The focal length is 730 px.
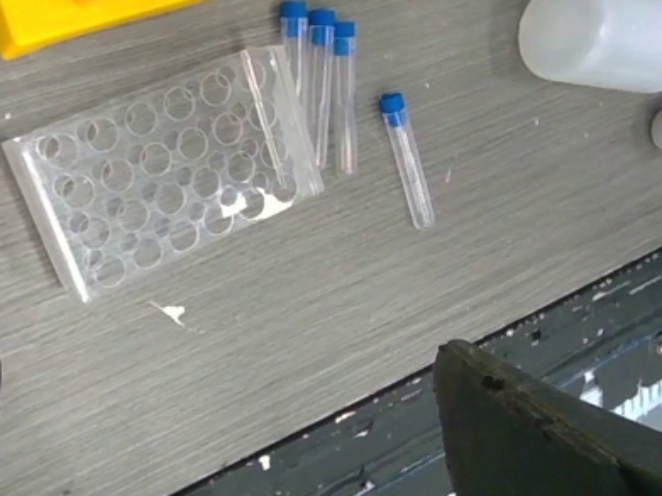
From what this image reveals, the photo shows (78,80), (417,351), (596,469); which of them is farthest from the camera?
(417,351)

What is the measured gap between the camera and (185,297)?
37.5 cm

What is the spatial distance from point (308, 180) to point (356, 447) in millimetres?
185

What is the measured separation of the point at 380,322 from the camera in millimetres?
453

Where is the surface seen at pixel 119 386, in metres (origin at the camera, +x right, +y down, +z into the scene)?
(-0.108, 0.071, 0.362)

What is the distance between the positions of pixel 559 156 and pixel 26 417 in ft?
1.229

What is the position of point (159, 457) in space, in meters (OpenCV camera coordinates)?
(-0.092, 0.113, 0.384)

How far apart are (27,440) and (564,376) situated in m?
0.385

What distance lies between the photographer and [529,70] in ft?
1.583

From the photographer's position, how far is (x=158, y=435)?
380 millimetres

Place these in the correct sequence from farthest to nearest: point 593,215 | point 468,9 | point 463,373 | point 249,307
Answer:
point 593,215 > point 468,9 > point 249,307 > point 463,373

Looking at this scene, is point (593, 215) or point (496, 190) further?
point (593, 215)

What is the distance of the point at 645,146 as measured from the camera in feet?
1.849

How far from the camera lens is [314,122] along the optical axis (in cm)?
39.4

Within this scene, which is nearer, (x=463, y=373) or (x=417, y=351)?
(x=463, y=373)

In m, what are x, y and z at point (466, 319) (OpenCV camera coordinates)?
(0.086, 0.047, 0.494)

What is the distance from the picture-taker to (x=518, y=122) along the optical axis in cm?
48.7

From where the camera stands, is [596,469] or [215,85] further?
[215,85]

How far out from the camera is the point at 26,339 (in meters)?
0.330

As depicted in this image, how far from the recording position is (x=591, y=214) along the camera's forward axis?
0.544 meters

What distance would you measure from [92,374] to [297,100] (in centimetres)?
17.3

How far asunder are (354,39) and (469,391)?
11.58 inches

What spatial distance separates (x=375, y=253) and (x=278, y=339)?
7.8 centimetres
